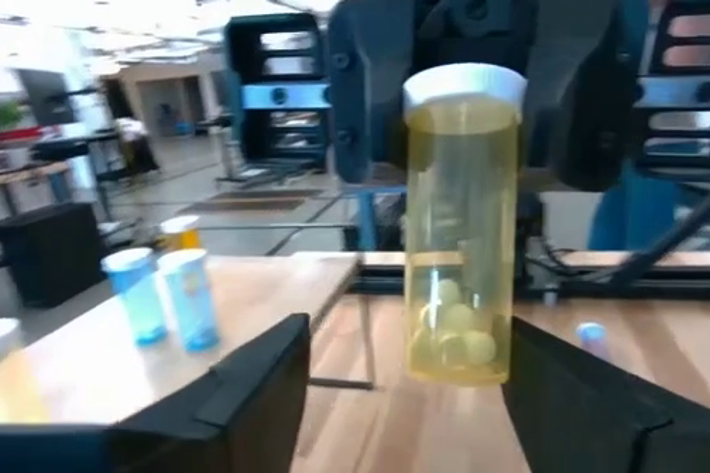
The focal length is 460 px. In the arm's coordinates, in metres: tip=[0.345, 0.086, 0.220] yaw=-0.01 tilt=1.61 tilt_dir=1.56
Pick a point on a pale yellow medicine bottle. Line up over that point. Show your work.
Pale yellow medicine bottle: at (463, 225)
Where the gripper would land: (412, 337)
Error right in the image ≈ 0.013 m
Error up in the image ≈ 0.001 m
Image right, in the arm's axes = (cos(yaw), sin(yaw)) = (cos(-0.01), sin(-0.01)) = (1.000, -0.010)
Image up, in the arm's axes = (-sin(yaw), cos(yaw)) = (0.010, 1.000)
Move = error right · image right + error up · image up = 0.013 · (1.000, -0.010) + 0.001 · (0.010, 1.000) = (0.013, 0.001) m
New position = tip + move = (0.345, 0.086) + (0.013, 0.001) = (0.358, 0.087) m
Distance to move = √(0.013² + 0.001²) = 0.013 m
Lined up before moving (within 0.02 m)? 0.013 < 0.02, so yes
